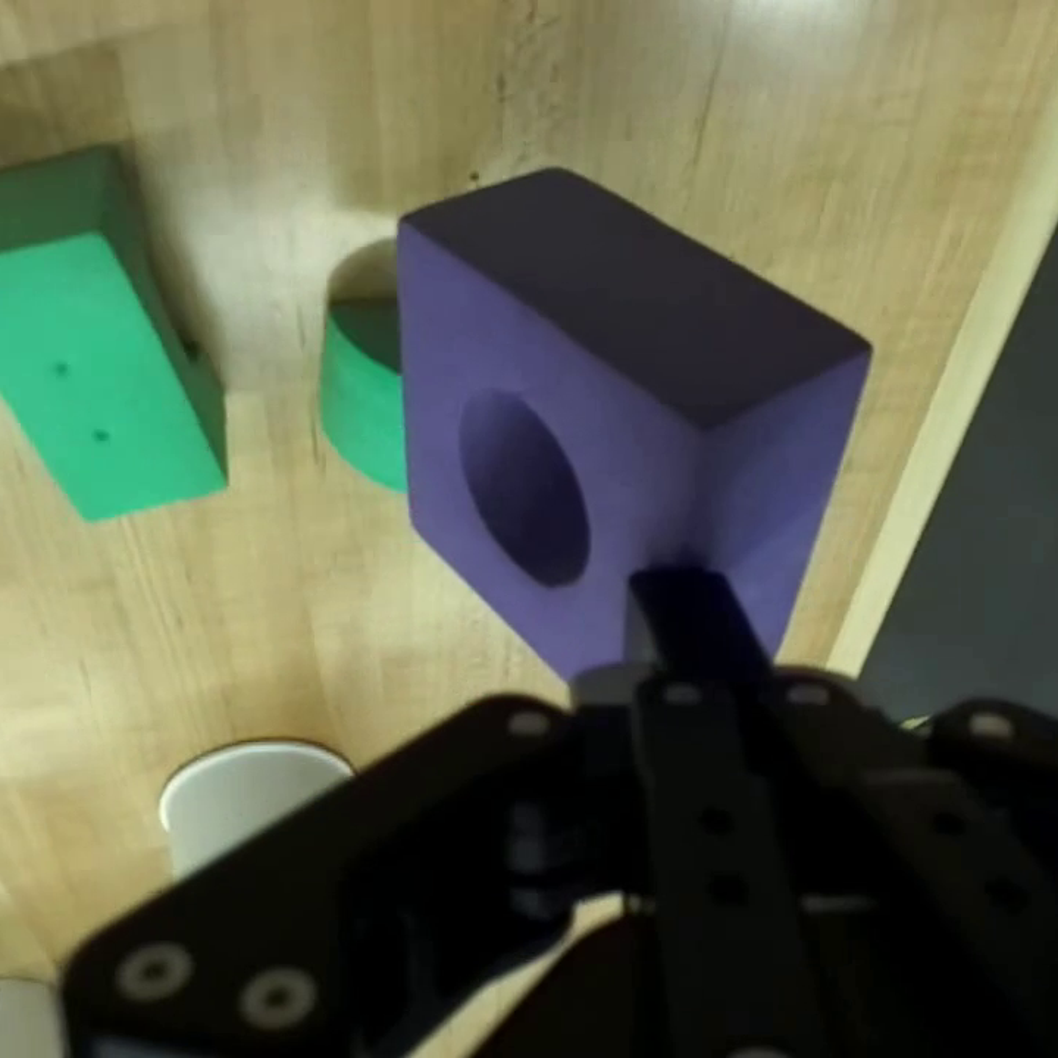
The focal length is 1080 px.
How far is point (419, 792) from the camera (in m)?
0.106
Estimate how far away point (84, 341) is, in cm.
22.7
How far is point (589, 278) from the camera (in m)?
0.176
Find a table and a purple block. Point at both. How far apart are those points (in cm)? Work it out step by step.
Table: at (138, 632), depth ≈ 34.8 cm
Purple block: at (617, 418), depth ≈ 16.0 cm
Offset in the image plane ≈ 14.2 cm
Depth offset = 34.8 − 16.0 = 18.8 cm
Distance = √(offset in the image plane² + depth offset²) = √(14.2² + 18.8²) = 23.6 cm
